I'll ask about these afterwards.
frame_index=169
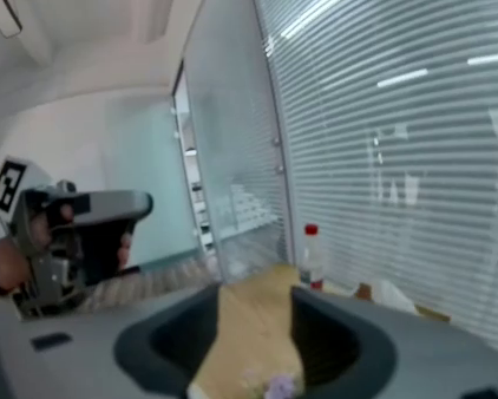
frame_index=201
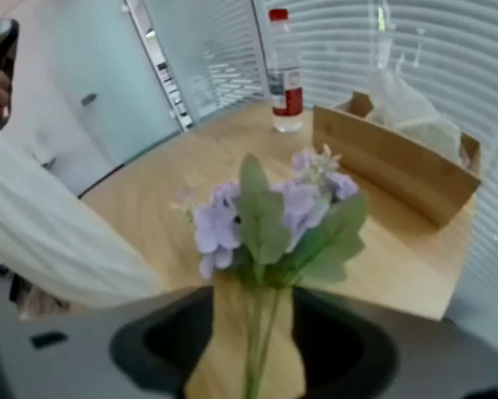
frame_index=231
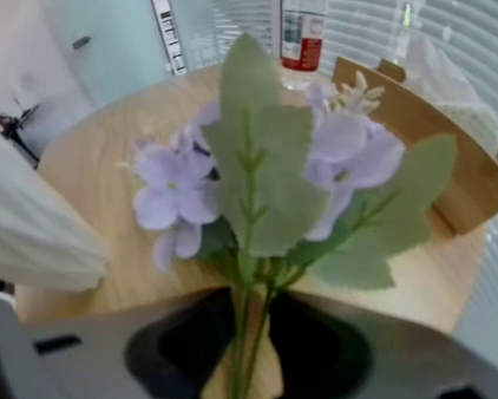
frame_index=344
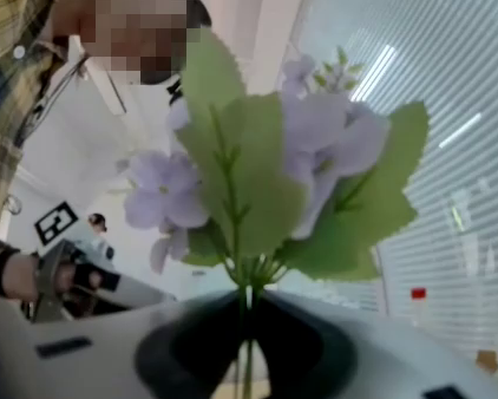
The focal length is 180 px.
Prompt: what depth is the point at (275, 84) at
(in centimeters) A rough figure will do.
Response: 133 cm

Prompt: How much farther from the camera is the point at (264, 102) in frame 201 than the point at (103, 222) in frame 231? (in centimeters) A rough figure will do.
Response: 37 cm

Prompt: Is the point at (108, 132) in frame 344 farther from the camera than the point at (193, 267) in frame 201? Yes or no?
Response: yes

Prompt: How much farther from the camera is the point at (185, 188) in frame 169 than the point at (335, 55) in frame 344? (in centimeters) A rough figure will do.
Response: 180 cm

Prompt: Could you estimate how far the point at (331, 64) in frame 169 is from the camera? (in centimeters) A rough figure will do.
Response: 36 cm

